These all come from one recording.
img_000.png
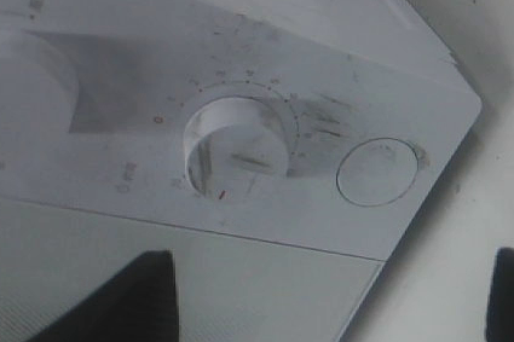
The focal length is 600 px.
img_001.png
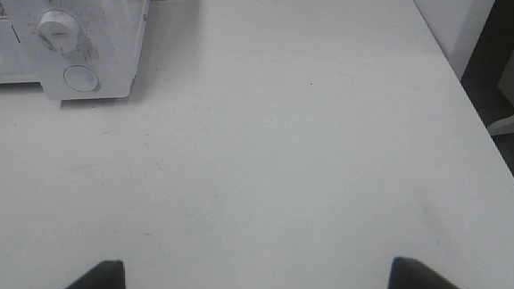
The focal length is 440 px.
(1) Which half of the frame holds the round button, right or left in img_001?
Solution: Left.
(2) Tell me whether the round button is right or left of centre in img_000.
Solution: Right.
